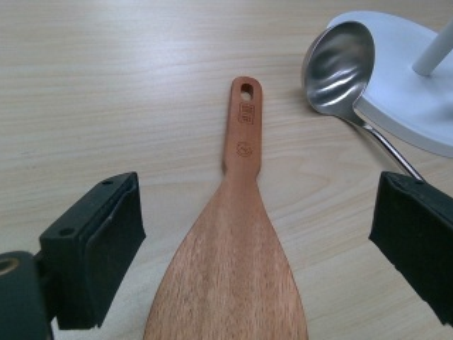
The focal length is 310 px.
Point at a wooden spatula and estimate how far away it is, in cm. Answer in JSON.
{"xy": [227, 295], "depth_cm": 14.6}
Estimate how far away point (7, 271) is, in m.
0.060
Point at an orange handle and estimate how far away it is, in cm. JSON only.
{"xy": [242, 160], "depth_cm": 19.2}
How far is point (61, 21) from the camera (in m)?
0.242
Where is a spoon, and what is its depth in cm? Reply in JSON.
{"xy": [337, 67], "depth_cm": 23.5}
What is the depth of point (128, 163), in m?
0.182
